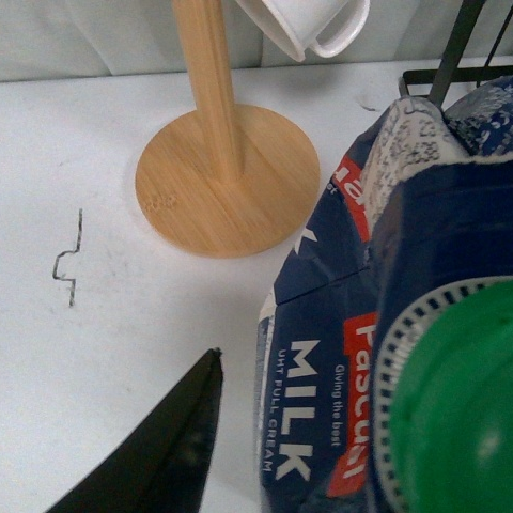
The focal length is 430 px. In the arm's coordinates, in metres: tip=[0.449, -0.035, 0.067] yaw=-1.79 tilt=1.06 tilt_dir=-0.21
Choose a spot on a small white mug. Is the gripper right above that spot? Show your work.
Small white mug: at (294, 24)
Spot straight below the gripper: (308, 382)
Gap right in the image ≈ -0.004 m
Gap up in the image ≈ 0.154 m
Image right, in the arm's axes = (cos(yaw), sin(yaw)) = (cos(-1.79), sin(-1.79)) = (-0.217, -0.976)
Image up, in the arm's axes = (-sin(yaw), cos(yaw)) = (0.976, -0.217)
Move = gap right × image right + gap up × image up = -0.004 × (-0.217, -0.976) + 0.154 × (0.976, -0.217) = (0.151, -0.030) m
New position = tip + move = (0.449, -0.035) + (0.151, -0.030) = (0.600, -0.065) m
Length of the move = √(0.151² + (-0.030)²) = 0.154 m
Lined up (within 0.02 m)? 0.154 ≥ 0.02, so no
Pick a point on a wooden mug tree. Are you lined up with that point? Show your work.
Wooden mug tree: at (228, 176)
Spot straight below the gripper: (308, 382)
Gap right in the image ≈ -0.043 m
Gap up in the image ≈ 0.161 m
Image right, in the arm's axes = (cos(yaw), sin(yaw)) = (cos(-1.79), sin(-1.79)) = (-0.217, -0.976)
Image up, in the arm's axes = (-sin(yaw), cos(yaw)) = (0.976, -0.217)
Move = gap right × image right + gap up × image up = -0.043 × (-0.217, -0.976) + 0.161 × (0.976, -0.217) = (0.166, 0.007) m
New position = tip + move = (0.449, -0.035) + (0.166, 0.007) = (0.615, -0.028) m
Length of the move = √(0.166² + 0.007²) = 0.166 m
Lined up (within 0.02 m)? 0.166 ≥ 0.02, so no
